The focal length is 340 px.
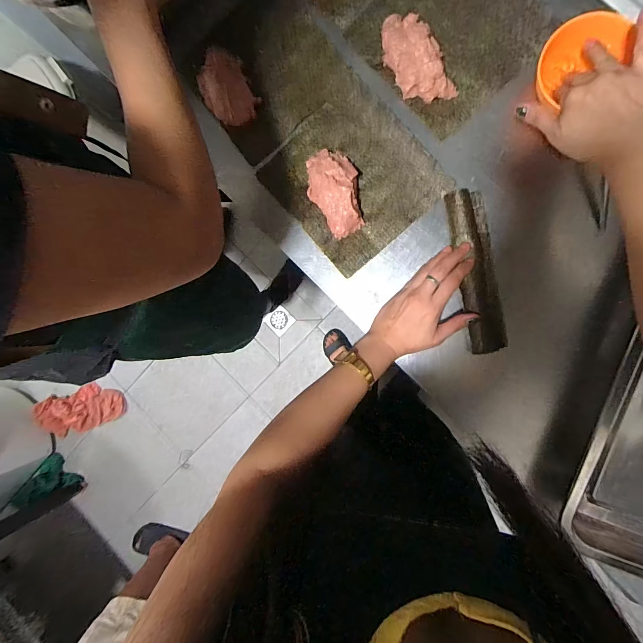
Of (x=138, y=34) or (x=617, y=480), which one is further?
(x=617, y=480)

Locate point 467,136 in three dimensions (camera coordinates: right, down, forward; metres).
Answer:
(0.190, -0.240, 0.440)

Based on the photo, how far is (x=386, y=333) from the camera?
0.43 meters

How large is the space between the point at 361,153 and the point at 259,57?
0.20m

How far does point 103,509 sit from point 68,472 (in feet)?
0.77

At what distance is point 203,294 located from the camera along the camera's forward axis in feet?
2.09

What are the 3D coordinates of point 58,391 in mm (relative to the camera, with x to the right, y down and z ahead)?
(-1190, 315, 1532)

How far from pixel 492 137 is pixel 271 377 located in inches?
45.28

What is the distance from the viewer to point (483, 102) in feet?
1.42

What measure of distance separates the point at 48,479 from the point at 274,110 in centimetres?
189.1

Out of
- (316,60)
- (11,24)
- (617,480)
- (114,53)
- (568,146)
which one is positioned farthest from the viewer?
(11,24)

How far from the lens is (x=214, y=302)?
26.61 inches

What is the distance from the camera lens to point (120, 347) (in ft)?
1.57

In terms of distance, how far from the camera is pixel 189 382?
1.47 m

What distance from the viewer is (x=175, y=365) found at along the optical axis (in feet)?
4.81

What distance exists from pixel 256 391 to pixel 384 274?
108.5 cm

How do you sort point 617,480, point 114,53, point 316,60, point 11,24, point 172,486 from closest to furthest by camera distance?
point 114,53 → point 617,480 → point 316,60 → point 11,24 → point 172,486

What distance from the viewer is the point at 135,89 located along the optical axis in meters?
0.30

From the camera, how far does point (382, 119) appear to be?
17.98 inches

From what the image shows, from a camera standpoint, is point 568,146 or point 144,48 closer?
point 144,48

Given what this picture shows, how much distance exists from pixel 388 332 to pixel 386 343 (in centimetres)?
1.4

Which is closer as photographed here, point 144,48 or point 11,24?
point 144,48

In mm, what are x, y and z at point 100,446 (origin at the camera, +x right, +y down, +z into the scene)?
(-1004, 569, 1539)
